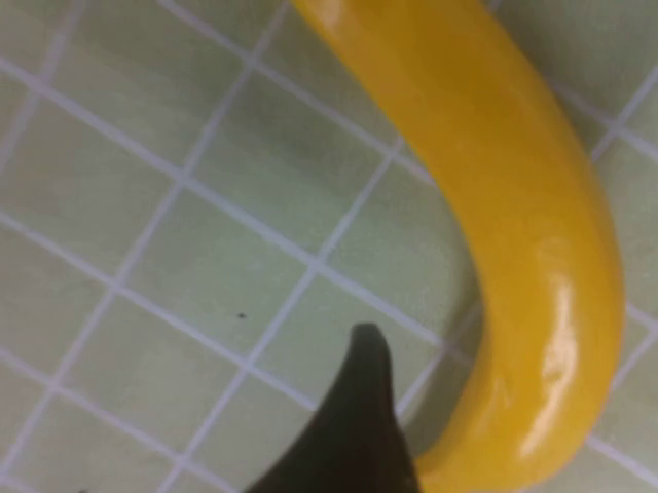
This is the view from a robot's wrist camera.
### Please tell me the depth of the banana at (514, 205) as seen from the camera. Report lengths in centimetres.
15.0 cm

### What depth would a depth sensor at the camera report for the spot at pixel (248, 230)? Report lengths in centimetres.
19.1 cm

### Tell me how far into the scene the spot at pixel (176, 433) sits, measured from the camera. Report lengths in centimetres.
20.8 cm

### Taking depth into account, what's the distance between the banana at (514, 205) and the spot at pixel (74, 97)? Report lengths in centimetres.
12.9 cm

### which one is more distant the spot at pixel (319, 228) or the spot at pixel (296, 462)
the spot at pixel (319, 228)

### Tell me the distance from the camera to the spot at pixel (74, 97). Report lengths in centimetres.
18.4 cm

